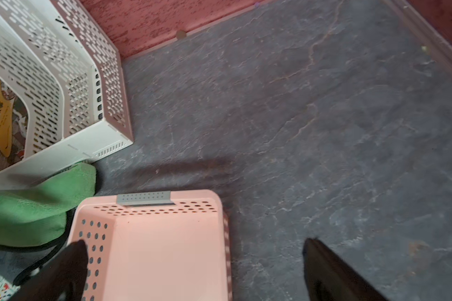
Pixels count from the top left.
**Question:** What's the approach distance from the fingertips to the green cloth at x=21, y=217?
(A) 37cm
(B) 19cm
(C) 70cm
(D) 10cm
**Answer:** B

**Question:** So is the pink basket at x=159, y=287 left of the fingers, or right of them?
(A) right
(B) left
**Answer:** B

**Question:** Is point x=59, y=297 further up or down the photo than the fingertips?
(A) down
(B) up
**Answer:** A

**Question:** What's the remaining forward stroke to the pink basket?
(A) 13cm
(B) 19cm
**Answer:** A

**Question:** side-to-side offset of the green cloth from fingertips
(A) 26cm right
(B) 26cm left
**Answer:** B

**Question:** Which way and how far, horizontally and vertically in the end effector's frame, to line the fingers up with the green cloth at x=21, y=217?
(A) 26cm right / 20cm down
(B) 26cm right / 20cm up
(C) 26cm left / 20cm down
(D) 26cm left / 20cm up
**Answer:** C

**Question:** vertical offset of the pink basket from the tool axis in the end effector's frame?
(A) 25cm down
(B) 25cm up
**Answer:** A

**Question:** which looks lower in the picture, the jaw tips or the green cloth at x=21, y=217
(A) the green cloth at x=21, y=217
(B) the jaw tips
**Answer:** B

